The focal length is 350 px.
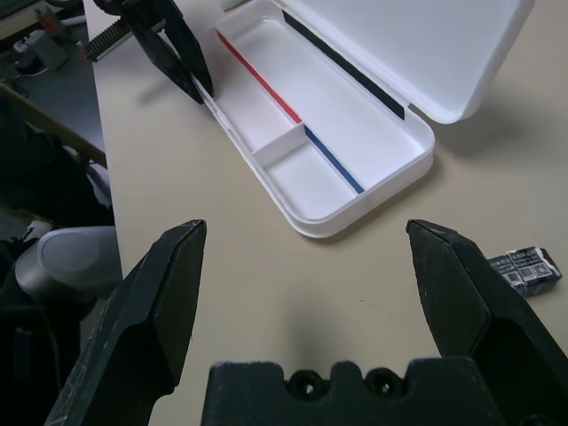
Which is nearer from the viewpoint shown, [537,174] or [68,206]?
[537,174]

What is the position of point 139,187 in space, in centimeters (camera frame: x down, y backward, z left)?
(-1.7, -24.9, 9.9)

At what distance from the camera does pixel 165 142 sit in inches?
10.42

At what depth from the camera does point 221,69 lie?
28.2 centimetres

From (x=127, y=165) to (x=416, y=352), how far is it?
0.759 feet

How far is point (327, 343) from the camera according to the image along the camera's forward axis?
0.522ft

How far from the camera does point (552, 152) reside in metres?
0.172

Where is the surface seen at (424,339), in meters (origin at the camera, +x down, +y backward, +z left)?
(0.055, -0.148, -0.063)

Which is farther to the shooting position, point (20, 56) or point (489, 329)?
point (20, 56)

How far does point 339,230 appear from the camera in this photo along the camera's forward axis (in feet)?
0.604

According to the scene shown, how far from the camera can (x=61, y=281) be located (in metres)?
0.359

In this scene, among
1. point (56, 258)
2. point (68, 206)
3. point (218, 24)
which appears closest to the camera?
point (218, 24)

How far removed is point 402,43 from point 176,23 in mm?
159

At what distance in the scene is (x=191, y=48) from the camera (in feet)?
0.813

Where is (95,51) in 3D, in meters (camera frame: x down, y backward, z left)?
(-0.115, -0.246, 0.130)

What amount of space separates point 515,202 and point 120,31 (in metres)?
0.269

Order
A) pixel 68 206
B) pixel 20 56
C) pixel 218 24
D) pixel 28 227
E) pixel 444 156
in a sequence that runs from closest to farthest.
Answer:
pixel 444 156, pixel 218 24, pixel 68 206, pixel 28 227, pixel 20 56

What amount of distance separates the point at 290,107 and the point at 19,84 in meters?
2.642

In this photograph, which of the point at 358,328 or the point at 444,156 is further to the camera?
the point at 444,156

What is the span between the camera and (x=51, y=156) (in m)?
0.740

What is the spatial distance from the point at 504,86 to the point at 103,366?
0.236 meters

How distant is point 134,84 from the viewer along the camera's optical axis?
320 mm

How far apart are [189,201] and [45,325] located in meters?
0.233
